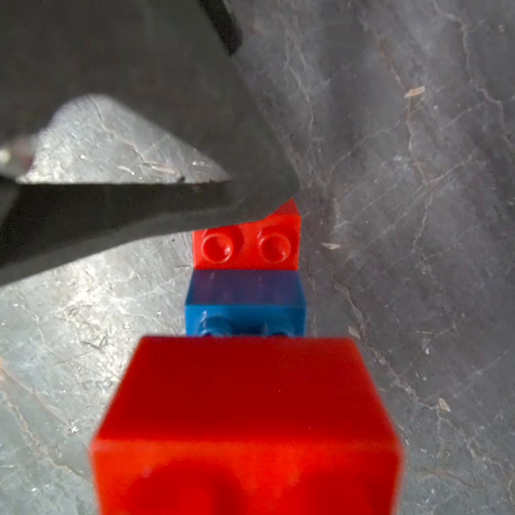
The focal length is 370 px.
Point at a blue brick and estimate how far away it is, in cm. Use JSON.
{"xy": [235, 301], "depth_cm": 9.8}
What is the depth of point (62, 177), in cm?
12.7
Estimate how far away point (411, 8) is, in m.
0.12
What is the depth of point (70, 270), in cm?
13.5
